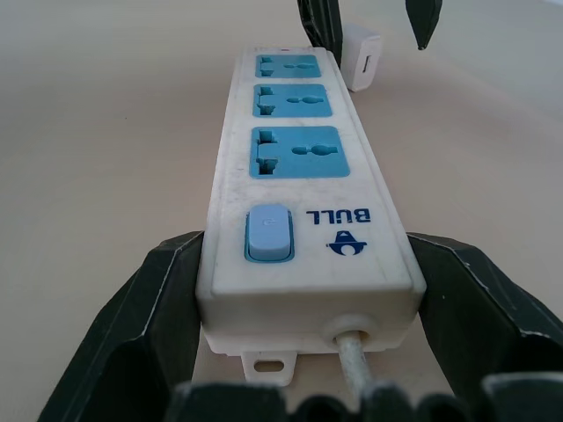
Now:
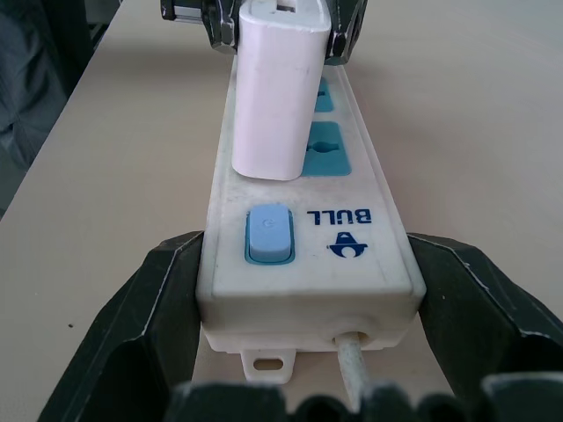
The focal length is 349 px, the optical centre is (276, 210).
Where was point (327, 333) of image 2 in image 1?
moved
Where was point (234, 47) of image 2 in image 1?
moved
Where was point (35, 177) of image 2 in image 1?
out of view
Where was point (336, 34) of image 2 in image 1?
moved
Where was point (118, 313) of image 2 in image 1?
on the gripper
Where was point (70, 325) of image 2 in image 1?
out of view
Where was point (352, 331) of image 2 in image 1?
moved
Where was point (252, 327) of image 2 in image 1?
moved
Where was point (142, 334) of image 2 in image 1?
on the gripper
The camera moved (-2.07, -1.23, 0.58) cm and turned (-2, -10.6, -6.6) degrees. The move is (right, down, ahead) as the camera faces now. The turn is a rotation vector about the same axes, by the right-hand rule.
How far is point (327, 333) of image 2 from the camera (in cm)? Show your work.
Match in image 1: it moved, so can't triangulate
Depth ≈ 8.9 cm
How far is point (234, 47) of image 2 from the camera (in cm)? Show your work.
Match in image 1: it moved, so can't triangulate
Depth ≈ 8.6 cm
